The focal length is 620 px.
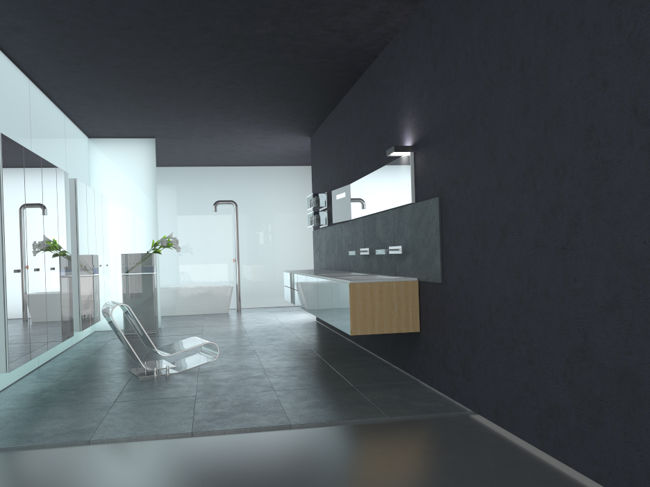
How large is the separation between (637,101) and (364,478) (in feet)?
8.49

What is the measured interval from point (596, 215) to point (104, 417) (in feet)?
13.9

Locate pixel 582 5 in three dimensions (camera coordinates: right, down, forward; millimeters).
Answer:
(1458, -1344, 3545)

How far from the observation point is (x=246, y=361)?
798 centimetres

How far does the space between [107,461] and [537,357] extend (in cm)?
300

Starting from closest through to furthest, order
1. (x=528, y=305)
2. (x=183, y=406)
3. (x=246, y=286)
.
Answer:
(x=528, y=305)
(x=183, y=406)
(x=246, y=286)

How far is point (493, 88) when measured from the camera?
465cm

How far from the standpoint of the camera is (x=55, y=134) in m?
9.36

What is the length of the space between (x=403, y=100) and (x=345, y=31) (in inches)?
38.9

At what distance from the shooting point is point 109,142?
12.0 meters

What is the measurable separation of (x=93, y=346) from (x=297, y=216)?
7.76 meters

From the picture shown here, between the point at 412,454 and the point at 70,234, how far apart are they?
237 inches

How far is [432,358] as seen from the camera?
603 centimetres

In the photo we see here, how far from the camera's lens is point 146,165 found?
478 inches

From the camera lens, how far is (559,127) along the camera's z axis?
3.80 meters

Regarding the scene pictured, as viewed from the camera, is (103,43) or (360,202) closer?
(103,43)

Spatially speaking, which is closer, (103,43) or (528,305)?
(528,305)

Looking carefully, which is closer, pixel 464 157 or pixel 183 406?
pixel 464 157

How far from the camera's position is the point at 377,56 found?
7.68 metres

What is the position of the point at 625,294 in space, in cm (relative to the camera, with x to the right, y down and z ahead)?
(156, 27, 323)

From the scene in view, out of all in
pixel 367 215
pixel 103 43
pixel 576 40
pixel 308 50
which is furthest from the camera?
pixel 367 215

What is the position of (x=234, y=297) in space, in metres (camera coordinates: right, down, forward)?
(-2.39, 1.42, 16.18)

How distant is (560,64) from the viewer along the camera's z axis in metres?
3.78
